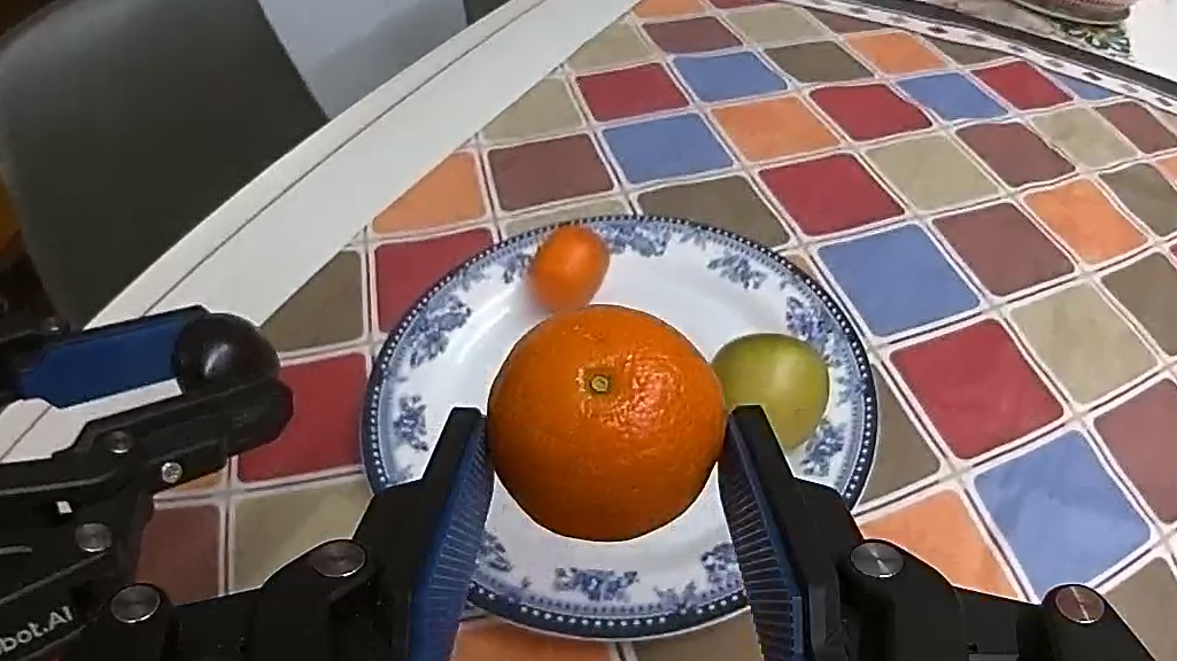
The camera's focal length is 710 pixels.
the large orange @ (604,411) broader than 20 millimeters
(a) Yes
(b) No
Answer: a
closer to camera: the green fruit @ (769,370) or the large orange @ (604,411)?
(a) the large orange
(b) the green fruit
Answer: a
